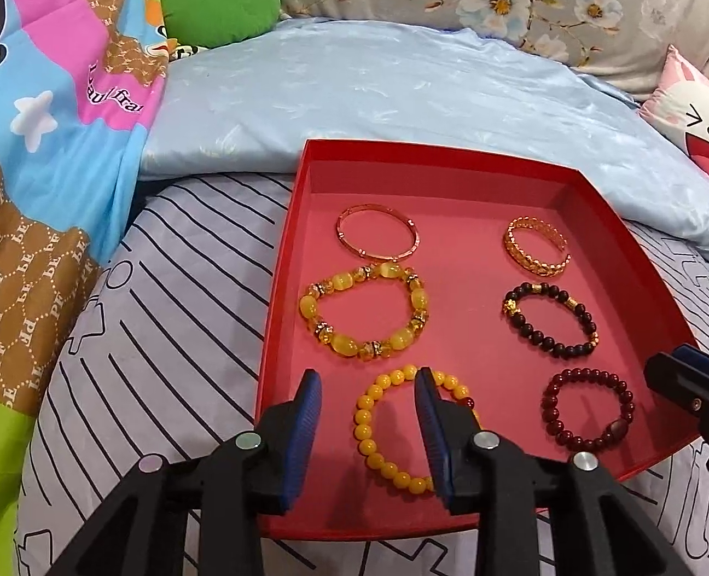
1. From the camera, how far is the folded light-blue blanket near 394,93? Reply in plain English.
The camera is 34.7 centimetres from the folded light-blue blanket near 394,93.
2. Of the spot at 551,364 and the spot at 569,499, which has the smaller depth? Reply in plain English.
The spot at 569,499, it seems.
3. Would the spot at 125,291 be farther from the viewpoint than the red tray near 284,257? Return a boolean.
true
4. So how much further back is the spot at 398,425 than the spot at 402,514, then? Reply in plain English.
About 2.8 centimetres further away.
5. nearer the camera? the spot at 327,545 or the spot at 358,227
Reply in plain English.
The spot at 327,545, I think.
